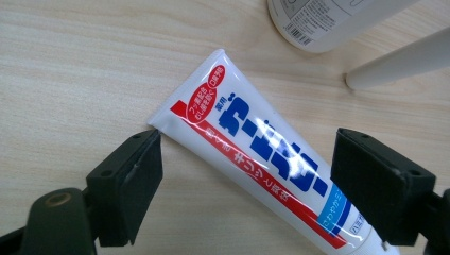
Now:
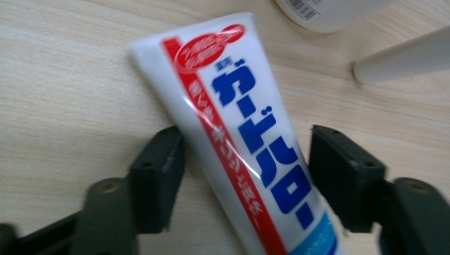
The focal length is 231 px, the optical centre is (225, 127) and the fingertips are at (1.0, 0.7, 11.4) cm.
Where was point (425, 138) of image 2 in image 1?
[412, 131]
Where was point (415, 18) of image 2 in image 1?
[393, 34]
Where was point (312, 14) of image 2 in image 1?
[308, 41]
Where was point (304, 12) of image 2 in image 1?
[302, 39]
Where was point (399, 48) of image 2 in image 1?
[383, 58]
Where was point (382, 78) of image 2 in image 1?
[371, 84]
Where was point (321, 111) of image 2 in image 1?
[322, 114]
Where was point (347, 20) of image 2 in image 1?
[336, 43]
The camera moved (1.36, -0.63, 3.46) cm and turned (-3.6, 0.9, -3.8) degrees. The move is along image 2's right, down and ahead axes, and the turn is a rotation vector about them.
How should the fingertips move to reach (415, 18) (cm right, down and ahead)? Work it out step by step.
Match in image 1: (393, 34)
Lens distortion: small
Without the rotation = (393, 34) rotated by (3.6, -0.9, 3.8) degrees = (398, 29)
Disparity in x = 398 - 415 = -17 px
Pixels from centre = 398 - 225 = 173 px
Depth = (focal length * move right - pixels from centre * move ahead) / disparity = (231 * 1.36 - 173 * 3.46) / (-17) = (314.16 - 598.58) / (-17) = -284.42 / (-17) = 16.7 cm
Right of the camera ~ 13.9 cm
Down from the camera ~ -8.0 cm
From the fingertips = (right, down, depth) - fingertips = (13.9, -8.0, 16.7) - (1.0, 0.7, 11.4) = (12.9, -8.7, 5.3) cm
Between the fingers? no
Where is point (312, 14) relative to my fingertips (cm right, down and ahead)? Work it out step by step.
Match in image 1: (308, 41)
Lens distortion: small
Without the rotation = (308, 41) rotated by (3.6, -0.9, 3.8) degrees = (312, 30)
Disparity in y = 30 - 14 = 16 px
Pixels from centre = 30 - 127 = -97 px
Depth = (focal length * move down - pixels from centre * move ahead) / disparity = (231 * (-0.63) - (-97) * 3.46) / 16 = (-145.53 - (-335.62)) / 16 = 190.09 / 16 = 11.9 cm
Right of the camera = (x - centre x) * depth / focal length = (312 - 225) * 11.9 / 231 = 4.5 cm
Down from the camera = (y - centre y) * depth / focal length = (14 - 127) * 11.9 / 231 = -5.8 cm
From the fingertips = (right, down, depth) - fingertips = (4.5, -5.8, 11.9) - (1.0, 0.7, 11.4) = (3.5, -6.5, 0.5) cm
Between the fingers? no
